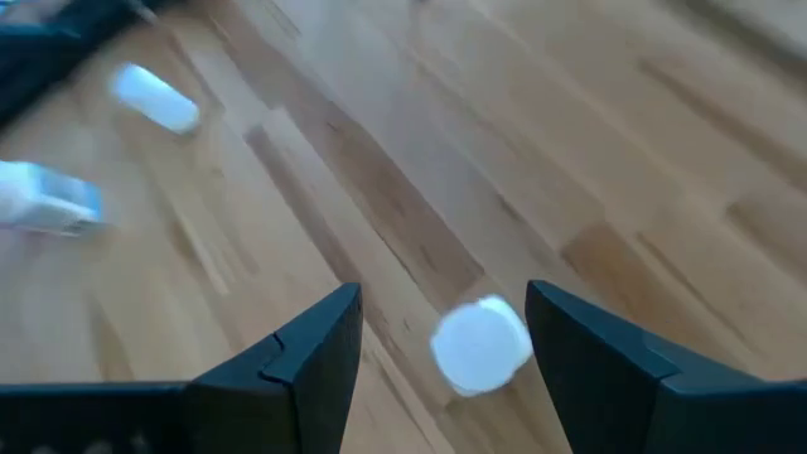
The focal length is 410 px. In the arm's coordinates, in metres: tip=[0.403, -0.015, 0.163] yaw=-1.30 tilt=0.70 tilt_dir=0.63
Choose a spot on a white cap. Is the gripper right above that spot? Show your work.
White cap: pixel (481, 339)
Going straight down, the gripper lands at: (488, 319)
Gap right in the picture ≈ -0.004 m
Gap up in the picture ≈ -0.009 m
Picture right, in the arm's axes = (cos(yaw), sin(yaw)) = (cos(-1.30), sin(-1.30)) = (0.267, -0.964)
Picture up, in the arm's axes = (-sin(yaw), cos(yaw)) = (0.964, 0.267)
Move = gap right * picture right + gap up * picture up = -0.004 * (0.267, -0.964) + (-0.009) * (0.964, 0.267) = (-0.010, 0.001) m
New position = tip + move = (0.403, -0.015) + (-0.010, 0.001) = (0.393, -0.014) m
Distance to move = sqrt((-0.010)^2 + 0.001^2) = 0.010 m
Lined up (within 0.02 m)? 0.010 < 0.02, so yes
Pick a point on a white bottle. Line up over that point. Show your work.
White bottle: pixel (48, 201)
Going straight down, the gripper lands at: (488, 319)
Gap right in the picture ≈ -0.352 m
Gap up in the picture ≈ 0.100 m
Picture right, in the arm's axes = (cos(yaw), sin(yaw)) = (cos(-1.30), sin(-1.30)) = (0.267, -0.964)
Picture up, in the arm's axes = (-sin(yaw), cos(yaw)) = (0.964, 0.267)
Move = gap right * picture right + gap up * picture up = -0.352 * (0.267, -0.964) + 0.100 * (0.964, 0.267) = (0.002, 0.366) m
New position = tip + move = (0.403, -0.015) + (0.002, 0.366) = (0.405, 0.351) m
Distance to move = sqrt(0.002^2 + 0.366^2) = 0.366 m
Lined up to begin with (within 0.02 m)? 0.366 >= 0.02, so no
